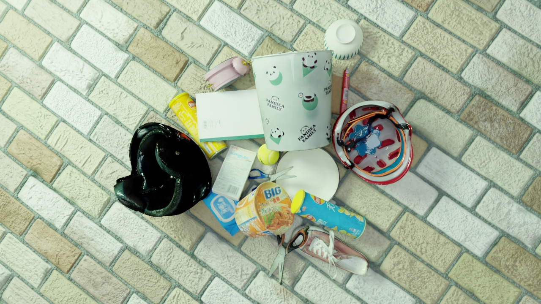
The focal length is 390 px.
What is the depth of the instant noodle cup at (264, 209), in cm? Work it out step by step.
Edge pixels: (234, 215), (294, 215)
Actual size ≈ 17.0 cm
Size in pixels = 294 − 234 = 60 px
Depth = focal length × actual size ÷ size in pixels = 390 × 17.0 ÷ 60 = 110.5 cm
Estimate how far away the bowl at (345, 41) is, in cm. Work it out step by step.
Edge pixels: (343, 19), (343, 59)
Actual size ≈ 12.0 cm
Size in pixels = 59 − 19 = 40 px
Depth = focal length × actual size ÷ size in pixels = 390 × 12.0 ÷ 40 = 117.0 cm
